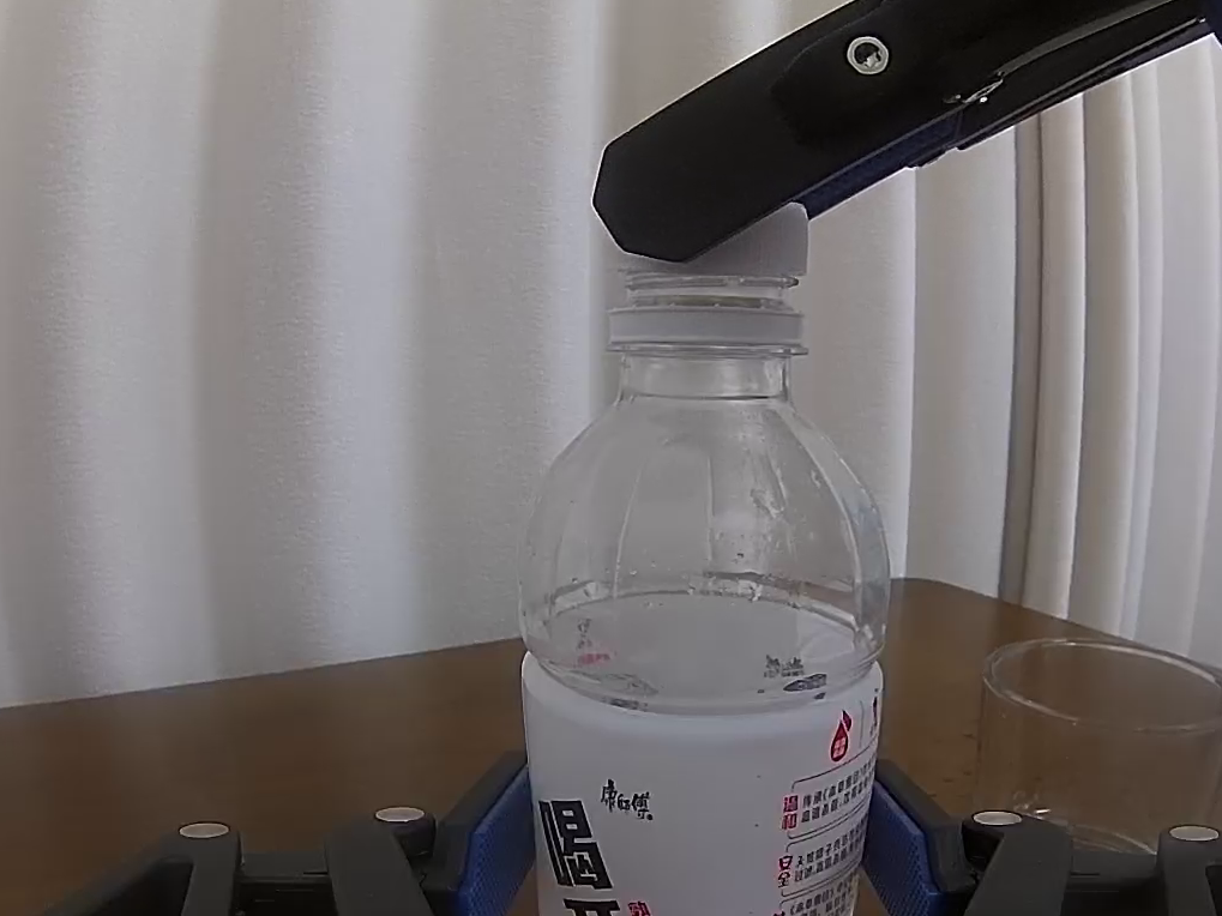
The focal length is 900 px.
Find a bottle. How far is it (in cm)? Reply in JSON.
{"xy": [704, 713], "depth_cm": 12.1}
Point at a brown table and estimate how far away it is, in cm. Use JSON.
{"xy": [98, 773], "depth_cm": 31.8}
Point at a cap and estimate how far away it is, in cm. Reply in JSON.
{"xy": [770, 240], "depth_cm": 12.1}
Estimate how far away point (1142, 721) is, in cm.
22.9
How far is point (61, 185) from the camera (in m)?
0.344
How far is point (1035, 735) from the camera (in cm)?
20.6
